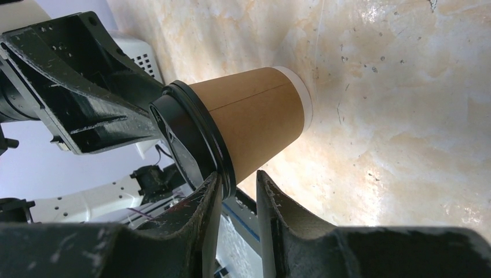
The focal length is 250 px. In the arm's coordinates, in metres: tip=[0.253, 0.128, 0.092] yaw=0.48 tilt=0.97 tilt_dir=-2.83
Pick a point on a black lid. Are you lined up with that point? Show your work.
Black lid: at (183, 120)
Going straight down, the gripper lands at: (331, 125)
Error right in the image ~ -0.034 m
Error up in the image ~ 0.027 m
Image right, in the arm's axes = (cos(yaw), sin(yaw)) = (cos(0.48), sin(0.48)) = (0.887, 0.462)
Image up, in the arm's axes = (-sin(yaw), cos(yaw)) = (-0.462, 0.887)
Move = error right * image right + error up * image up = -0.034 * (0.887, 0.462) + 0.027 * (-0.462, 0.887) = (-0.043, 0.008) m
Goal = tip + move = (0.253, 0.128) + (-0.043, 0.008) = (0.210, 0.136) m
Length of the move = sqrt((-0.043)**2 + 0.008**2) = 0.044 m
Lined up (within 0.02 m)? 0.044 >= 0.02, so no
